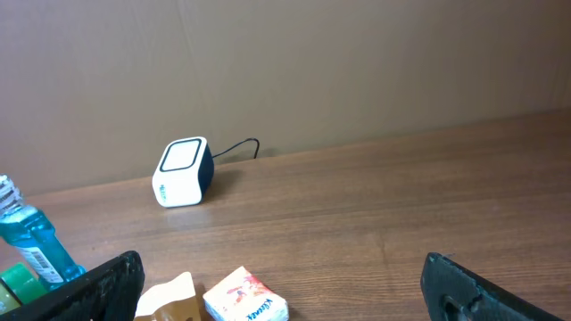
[request] If the image is read out row by row starting from the top, is the blue liquid bottle at x=27, y=227 reached before the white barcode scanner?
A: yes
B: no
[reply] B
[request] Is it true that the green-lidded jar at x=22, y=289 is anywhere but the left half of the image?
A: yes
B: no
[reply] B
[request] Suppose the lens is sharp at the distance of the white barcode scanner. Is the blue liquid bottle at x=27, y=227 blurry from being in front of the focus or behind the focus?
A: in front of the focus
B: behind the focus
[reply] A
[request] In a horizontally flipped copy of this photo, which side would the blue liquid bottle at x=27, y=227 be on compared with the white barcode scanner, left or right?
A: right
B: left
[reply] A
[request] If the two were slid sideways, each keeping its distance from the camera, until they overlapped in the picture, which of the green-lidded jar or the white barcode scanner would be partly hidden?
A: the green-lidded jar
B: the white barcode scanner
[reply] B
[request] A tray lid slides in from the camera's right side. Which is hidden last: the green-lidded jar or the white barcode scanner?
A: the green-lidded jar
B: the white barcode scanner
[reply] A
